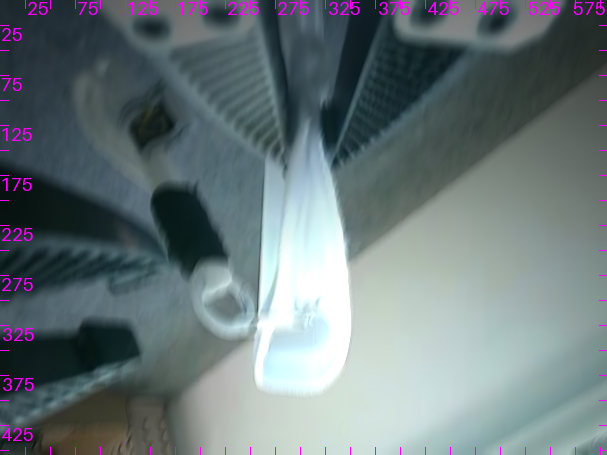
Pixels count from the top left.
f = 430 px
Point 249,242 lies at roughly 0.448 m from the camera.
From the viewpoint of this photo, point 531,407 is 0.388 m away.
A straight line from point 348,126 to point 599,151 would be 0.415 m long.
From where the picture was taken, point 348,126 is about 0.111 m away.
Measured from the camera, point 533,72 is 0.411 m away.
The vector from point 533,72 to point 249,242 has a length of 0.323 m.
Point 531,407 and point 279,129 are 0.395 m apart.
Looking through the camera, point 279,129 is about 0.113 m away.
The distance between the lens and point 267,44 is 0.086 m.
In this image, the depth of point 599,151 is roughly 0.416 m.
